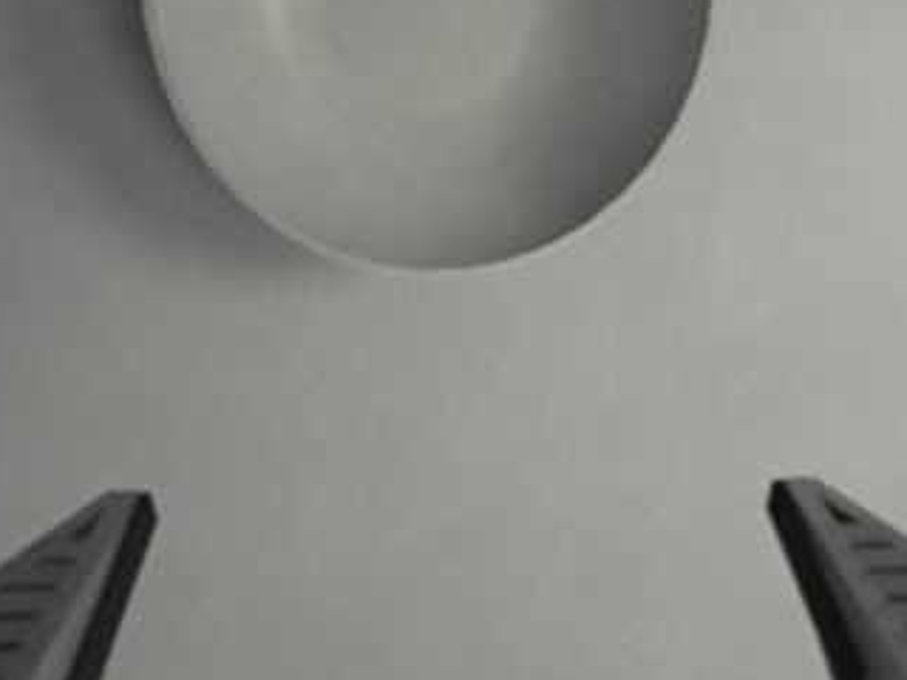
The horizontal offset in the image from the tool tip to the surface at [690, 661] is 11 cm to the right.
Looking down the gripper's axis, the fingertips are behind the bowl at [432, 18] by 25 cm.
